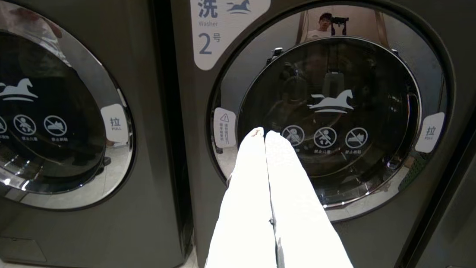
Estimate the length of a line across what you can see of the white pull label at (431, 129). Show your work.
True span: about 9.2 cm
Edge pixels: (424, 152), (436, 113)
Apparent span = sqrt((436 - 424)^2 + (152 - 113)^2) = 41 px
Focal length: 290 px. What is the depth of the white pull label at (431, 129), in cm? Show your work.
Depth = focal length * true span / apparent span = 290 * 9.2 / 41 = 65.1 cm
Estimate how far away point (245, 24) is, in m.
0.534
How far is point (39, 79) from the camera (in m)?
0.630
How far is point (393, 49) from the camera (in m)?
0.554
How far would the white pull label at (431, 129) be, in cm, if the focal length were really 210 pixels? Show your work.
Depth = focal length * true span / apparent span = 210 * 9.2 / 41 = 47.1 cm
